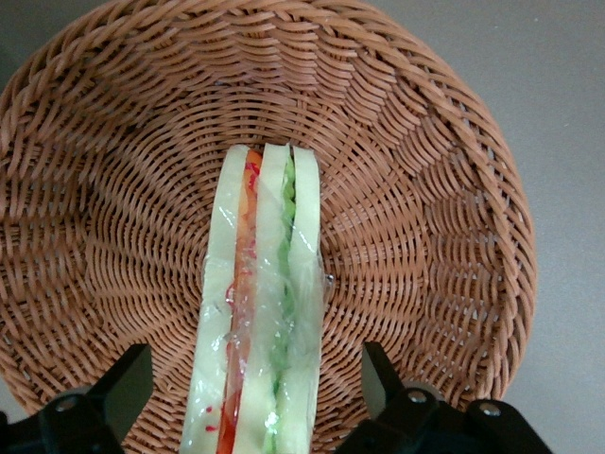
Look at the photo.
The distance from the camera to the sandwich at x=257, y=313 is 14 centimeters.
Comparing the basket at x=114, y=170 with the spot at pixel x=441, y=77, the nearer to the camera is the spot at pixel x=441, y=77.
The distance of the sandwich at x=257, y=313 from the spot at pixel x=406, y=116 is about 11 centimeters.
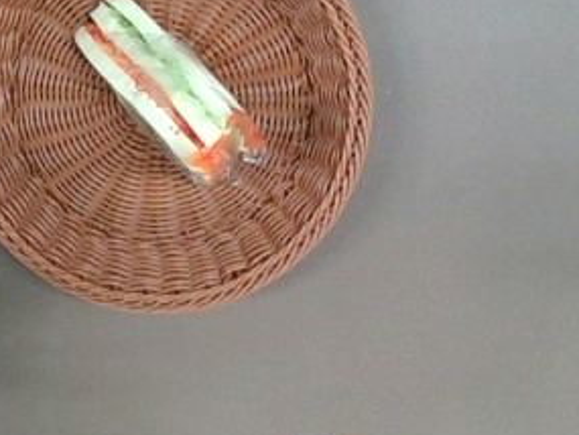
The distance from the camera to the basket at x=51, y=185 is 57 centimeters.
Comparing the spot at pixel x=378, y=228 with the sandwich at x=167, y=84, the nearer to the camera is the sandwich at x=167, y=84.
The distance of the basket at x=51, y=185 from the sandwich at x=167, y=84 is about 15 centimeters.
